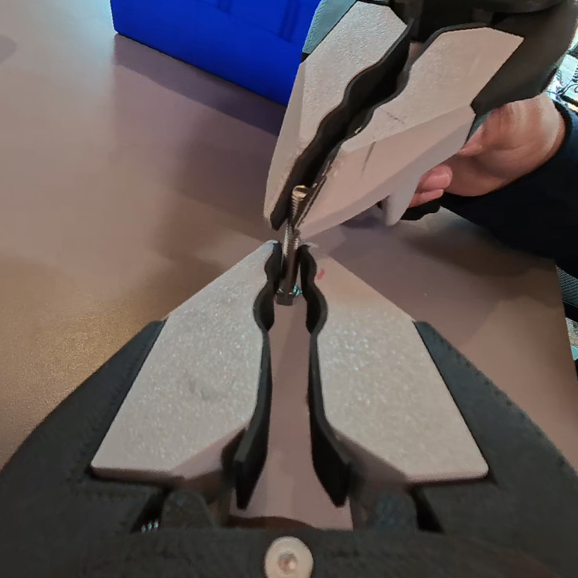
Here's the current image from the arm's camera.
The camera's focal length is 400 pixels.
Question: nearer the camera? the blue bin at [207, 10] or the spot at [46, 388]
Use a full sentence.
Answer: Of the blue bin at [207, 10] and the spot at [46, 388], the camera is closer to the spot at [46, 388].

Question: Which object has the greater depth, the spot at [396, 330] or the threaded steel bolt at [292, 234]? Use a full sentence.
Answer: Of the pair the spot at [396, 330] and the threaded steel bolt at [292, 234], the one farther out is the threaded steel bolt at [292, 234].

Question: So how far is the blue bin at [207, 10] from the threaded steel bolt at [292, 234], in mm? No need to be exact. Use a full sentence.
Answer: Taking depth into account, the blue bin at [207, 10] and the threaded steel bolt at [292, 234] are 250 millimeters apart.

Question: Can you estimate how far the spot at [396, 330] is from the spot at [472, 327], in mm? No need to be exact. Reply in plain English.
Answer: Straight-line distance, the spot at [472, 327] to the spot at [396, 330]: 192 millimeters.

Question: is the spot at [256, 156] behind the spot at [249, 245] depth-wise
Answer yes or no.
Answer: yes

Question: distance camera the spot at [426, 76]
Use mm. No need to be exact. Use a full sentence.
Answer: From where the picture was taken, the spot at [426, 76] is about 128 millimeters away.

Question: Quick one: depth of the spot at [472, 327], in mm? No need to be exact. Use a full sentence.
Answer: From where the picture was taken, the spot at [472, 327] is about 260 millimeters away.

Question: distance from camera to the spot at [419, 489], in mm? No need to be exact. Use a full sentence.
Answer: The range from the camera to the spot at [419, 489] is 63 millimeters.

